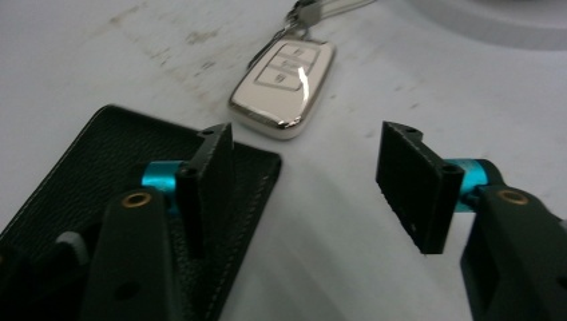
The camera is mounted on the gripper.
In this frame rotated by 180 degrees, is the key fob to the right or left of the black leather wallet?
left

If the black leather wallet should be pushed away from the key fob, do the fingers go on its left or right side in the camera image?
right

